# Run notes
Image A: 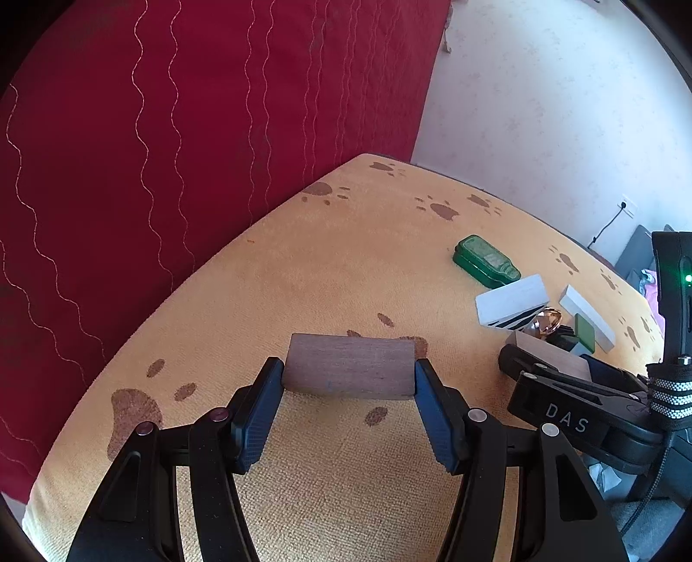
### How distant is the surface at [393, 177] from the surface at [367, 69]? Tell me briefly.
It comes to 8.6 inches.

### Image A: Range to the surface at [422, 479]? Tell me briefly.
Roughly 4.0 inches.

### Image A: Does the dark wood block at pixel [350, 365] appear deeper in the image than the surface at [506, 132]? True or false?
false

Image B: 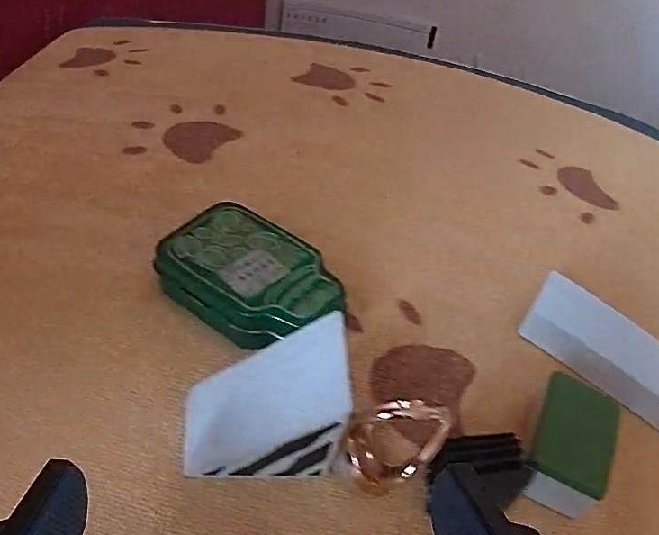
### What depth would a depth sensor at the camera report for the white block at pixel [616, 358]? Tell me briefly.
That's 7.5 inches.

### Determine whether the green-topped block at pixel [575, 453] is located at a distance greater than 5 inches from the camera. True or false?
true

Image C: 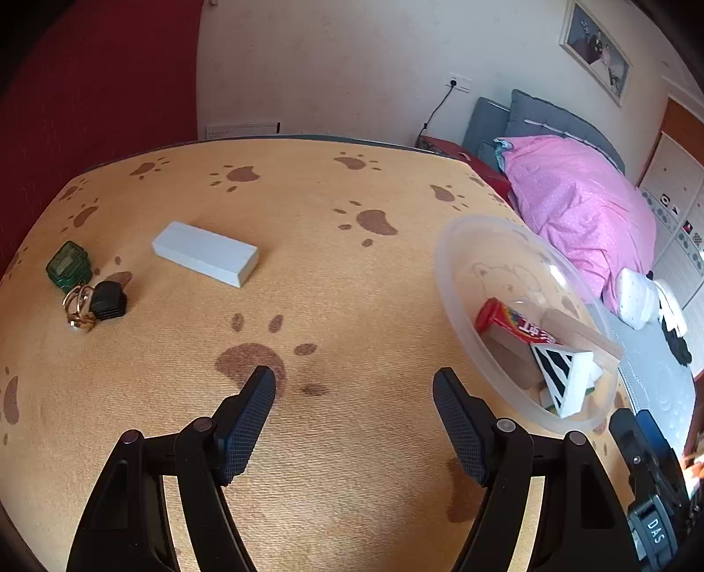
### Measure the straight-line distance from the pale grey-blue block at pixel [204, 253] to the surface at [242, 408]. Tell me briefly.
About 5.4 inches apart.

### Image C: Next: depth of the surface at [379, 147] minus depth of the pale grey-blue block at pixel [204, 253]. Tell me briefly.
Approximately 9.0 inches.

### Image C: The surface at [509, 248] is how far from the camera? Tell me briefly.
Roughly 10.8 inches.

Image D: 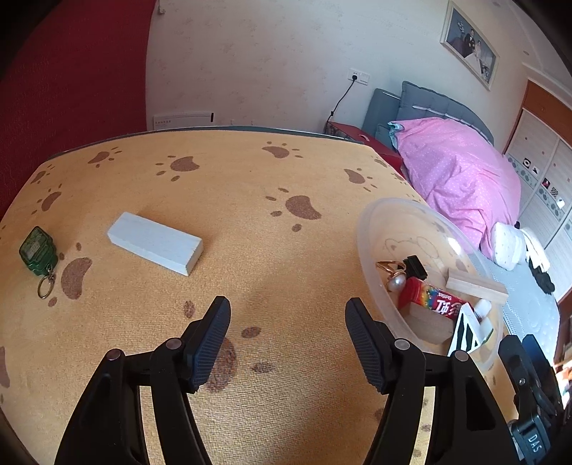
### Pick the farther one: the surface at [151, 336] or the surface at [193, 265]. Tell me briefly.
The surface at [193, 265] lies farther out.

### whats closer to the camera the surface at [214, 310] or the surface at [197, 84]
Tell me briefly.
The surface at [214, 310], it seems.

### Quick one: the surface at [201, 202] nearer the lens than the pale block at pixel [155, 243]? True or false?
false

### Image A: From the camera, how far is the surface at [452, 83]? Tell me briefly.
About 39.6 inches from the camera.

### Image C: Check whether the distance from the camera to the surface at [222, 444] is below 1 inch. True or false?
false

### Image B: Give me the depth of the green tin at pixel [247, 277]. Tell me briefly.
I'd say 7.2 inches.

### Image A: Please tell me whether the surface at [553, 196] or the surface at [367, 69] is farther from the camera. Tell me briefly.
Farther: the surface at [553, 196]

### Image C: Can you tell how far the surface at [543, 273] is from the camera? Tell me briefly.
Estimated at 10.6 inches.

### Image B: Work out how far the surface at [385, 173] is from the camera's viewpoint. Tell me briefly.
10.9 inches.

